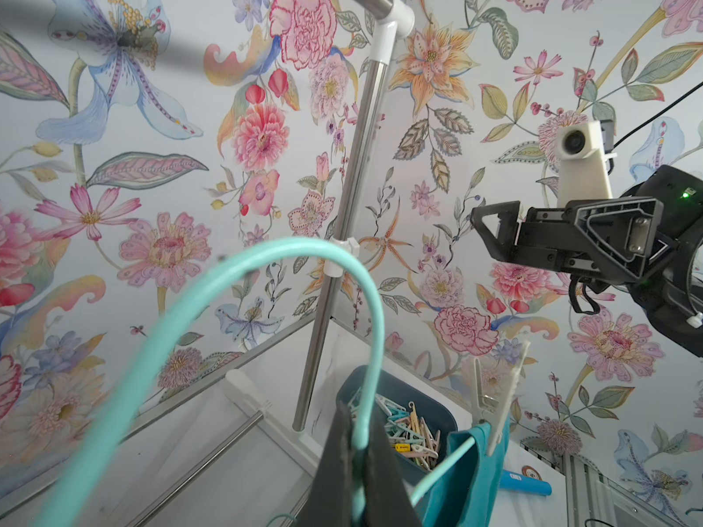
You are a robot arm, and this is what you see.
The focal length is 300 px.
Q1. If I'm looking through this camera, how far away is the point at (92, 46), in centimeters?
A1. I'd estimate 33.7 cm.

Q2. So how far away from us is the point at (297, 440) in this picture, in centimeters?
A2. It's 54.1 cm away.

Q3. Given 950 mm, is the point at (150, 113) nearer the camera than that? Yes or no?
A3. Yes

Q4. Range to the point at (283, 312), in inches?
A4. 34.2 in or so.

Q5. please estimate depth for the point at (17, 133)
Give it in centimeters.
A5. Roughly 32.1 cm.

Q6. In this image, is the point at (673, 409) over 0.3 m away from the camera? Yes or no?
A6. Yes

